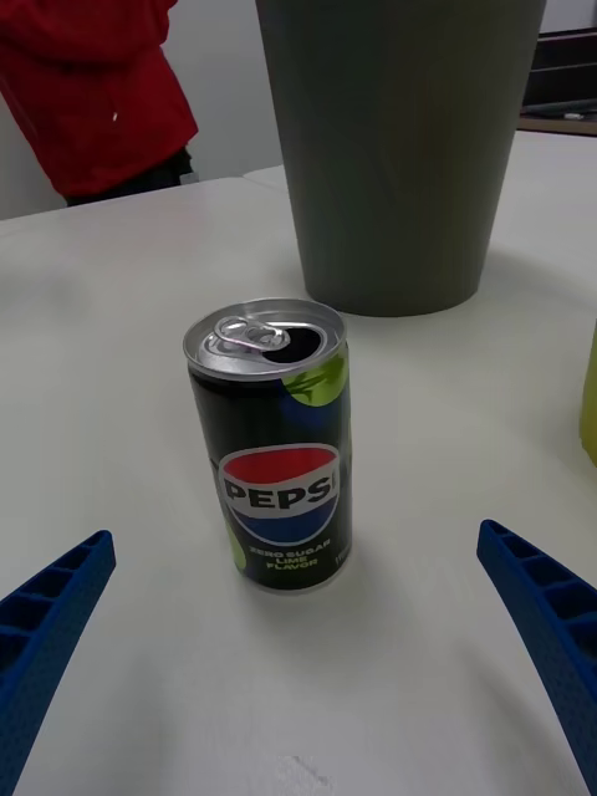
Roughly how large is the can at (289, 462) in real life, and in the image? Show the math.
Actual size ≈ 11.1 cm
Edge pixels: (256, 301), (315, 583)
Apparent size = √((315 − 256)² + (583 − 301)²) = 288 px
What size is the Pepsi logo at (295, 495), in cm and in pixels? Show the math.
Actual size ≈ 4.1 cm
Edge pixels: (222, 495), (337, 495)
Apparent size = 337 − 222 = 115 px
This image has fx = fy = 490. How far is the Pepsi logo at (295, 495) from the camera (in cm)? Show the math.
Distance from the camera = focal length × actual size ÷ apparent size = 490 × 4.1 ÷ 115 = 17.5 cm
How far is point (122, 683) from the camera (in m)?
0.167
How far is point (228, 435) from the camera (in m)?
0.153
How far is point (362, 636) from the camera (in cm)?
17.7
